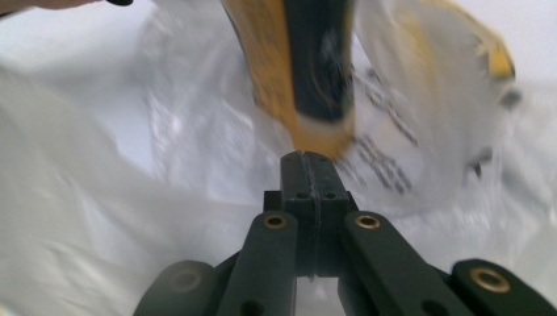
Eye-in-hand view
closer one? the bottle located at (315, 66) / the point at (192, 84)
The bottle located at (315, 66).

